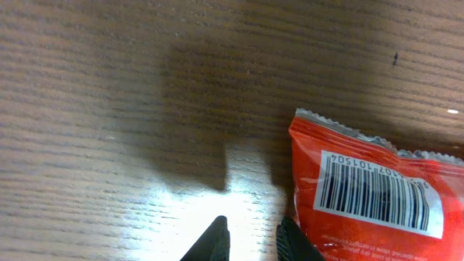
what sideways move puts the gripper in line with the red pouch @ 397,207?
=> 5.0 centimetres to the right, approximately.
